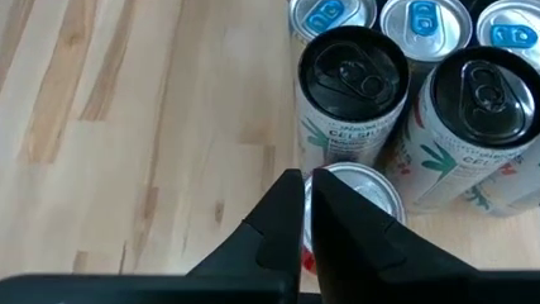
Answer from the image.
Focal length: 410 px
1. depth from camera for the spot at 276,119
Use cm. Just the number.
41.7
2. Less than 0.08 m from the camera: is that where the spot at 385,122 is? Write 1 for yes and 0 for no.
0
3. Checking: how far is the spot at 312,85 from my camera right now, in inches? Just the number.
8.0
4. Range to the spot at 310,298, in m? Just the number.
0.346
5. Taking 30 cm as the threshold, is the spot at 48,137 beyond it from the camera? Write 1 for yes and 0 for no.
1
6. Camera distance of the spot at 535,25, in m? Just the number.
0.226
